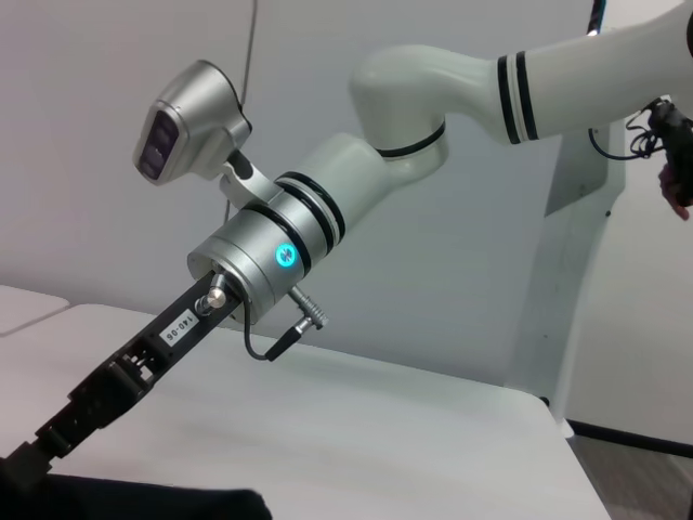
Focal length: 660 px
**closer one? the surface at (560, 342) / the surface at (30, 249)**
the surface at (30, 249)

**What is the distance between the surface at (97, 153) and the surface at (560, 342), measured point to point?**
about 65.4 inches

**What's the camera depth reading for the surface at (460, 424)?**
about 24.9 inches

**What's the spatial distance between the surface at (460, 424) and the surface at (584, 358)?**
about 69.8 inches

**Say which is more distant from the camera: the surface at (584, 358) or the surface at (571, 87).**
the surface at (584, 358)

**what depth is the surface at (97, 153) at**
about 30.4 inches

**Roughly how far is the surface at (49, 360) from the surface at (30, 249) in the actual scene?**
about 9.7 inches

**I'd like the distance from the camera to the surface at (49, 360).**
about 23.9 inches

